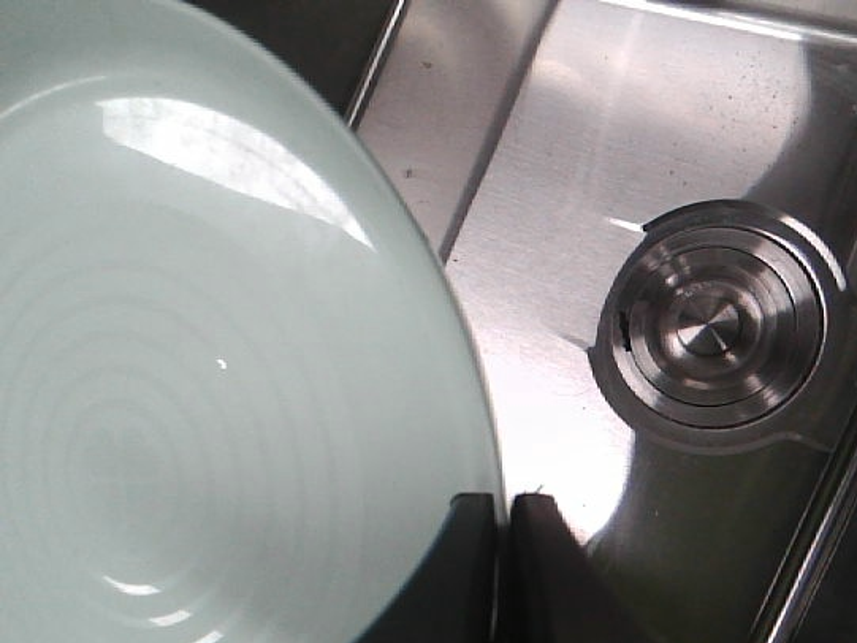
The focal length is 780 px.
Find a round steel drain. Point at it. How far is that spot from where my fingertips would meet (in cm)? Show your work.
Where the fingertips would meet: at (506, 548), depth ≈ 12.0 cm
Round steel drain: at (708, 344), depth ≈ 42.5 cm
Forward = object depth - fingertip depth = 42.5 - 12.0 = 30.5 cm
Right of the fingertips ≈ 11.0 cm
Down from the fingertips ≈ -3.5 cm
Total distance = √(forward² + right² + down²) = √(30.5² + 11.0² + (-3.5)²) = 32.6 cm
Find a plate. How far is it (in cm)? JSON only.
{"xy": [244, 415], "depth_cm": 14.6}
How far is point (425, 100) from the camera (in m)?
0.514
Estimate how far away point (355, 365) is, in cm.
13.8
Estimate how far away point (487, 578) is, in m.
0.091
